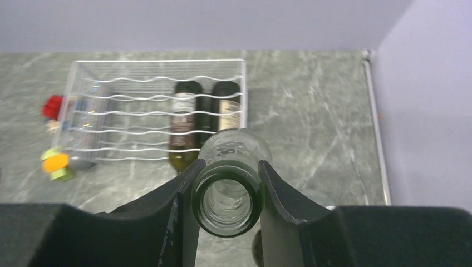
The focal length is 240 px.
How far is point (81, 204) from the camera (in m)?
0.58
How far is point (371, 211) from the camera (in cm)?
3.3
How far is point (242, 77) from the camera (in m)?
0.50
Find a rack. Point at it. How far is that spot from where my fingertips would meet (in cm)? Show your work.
Where the fingertips would meet: at (231, 162), depth ≈ 14.9 cm
Rack: at (115, 114), depth ≈ 64.5 cm
Forward = object depth − fingertip depth = 64.5 − 14.9 = 49.6 cm
Right of the fingertips ≈ -32.9 cm
Down from the fingertips ≈ -6.7 cm
Distance = √(forward² + right² + down²) = √(49.6² + (-32.9)² + (-6.7)²) = 59.9 cm
